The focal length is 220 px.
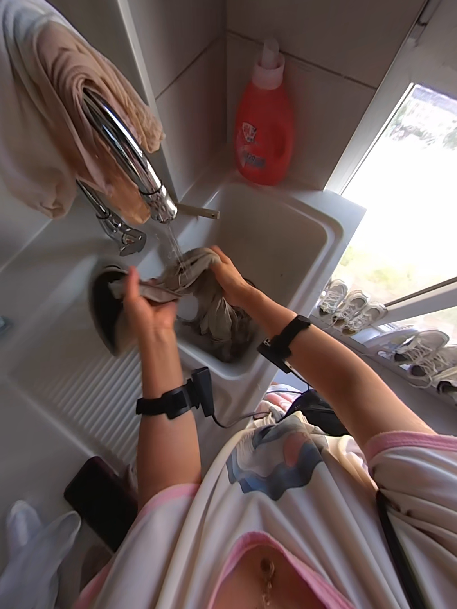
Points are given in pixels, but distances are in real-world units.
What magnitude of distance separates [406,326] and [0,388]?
1479 millimetres

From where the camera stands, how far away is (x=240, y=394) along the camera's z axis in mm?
440

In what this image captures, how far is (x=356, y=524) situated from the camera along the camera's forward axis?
0.168 meters

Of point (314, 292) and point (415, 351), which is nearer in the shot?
point (314, 292)

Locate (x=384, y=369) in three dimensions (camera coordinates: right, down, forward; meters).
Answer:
(0.898, 0.372, 1.264)

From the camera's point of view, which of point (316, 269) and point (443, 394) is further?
point (443, 394)

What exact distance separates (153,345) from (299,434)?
240mm

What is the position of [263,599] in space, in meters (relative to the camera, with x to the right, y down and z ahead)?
(0.024, 0.206, 0.154)

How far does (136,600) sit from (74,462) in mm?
436

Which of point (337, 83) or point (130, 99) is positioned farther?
point (337, 83)

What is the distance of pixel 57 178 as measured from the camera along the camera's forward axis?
0.204 meters

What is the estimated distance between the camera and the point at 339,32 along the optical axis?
1.146 ft

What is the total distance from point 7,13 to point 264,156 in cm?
43.7

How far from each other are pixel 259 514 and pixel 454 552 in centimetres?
15.2

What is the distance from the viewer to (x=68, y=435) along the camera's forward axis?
437 millimetres

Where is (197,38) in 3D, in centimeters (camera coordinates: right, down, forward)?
(-5.4, -45.4, 37.4)

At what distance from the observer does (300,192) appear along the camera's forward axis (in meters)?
0.569

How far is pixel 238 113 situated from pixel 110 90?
364 mm

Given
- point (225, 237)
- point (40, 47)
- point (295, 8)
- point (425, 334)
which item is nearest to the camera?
point (40, 47)

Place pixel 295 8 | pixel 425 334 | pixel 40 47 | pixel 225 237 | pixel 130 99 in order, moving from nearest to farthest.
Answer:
pixel 40 47 → pixel 130 99 → pixel 295 8 → pixel 225 237 → pixel 425 334

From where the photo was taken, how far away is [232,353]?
63.6cm

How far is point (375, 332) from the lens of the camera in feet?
4.142

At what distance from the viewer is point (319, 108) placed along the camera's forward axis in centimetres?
42.7
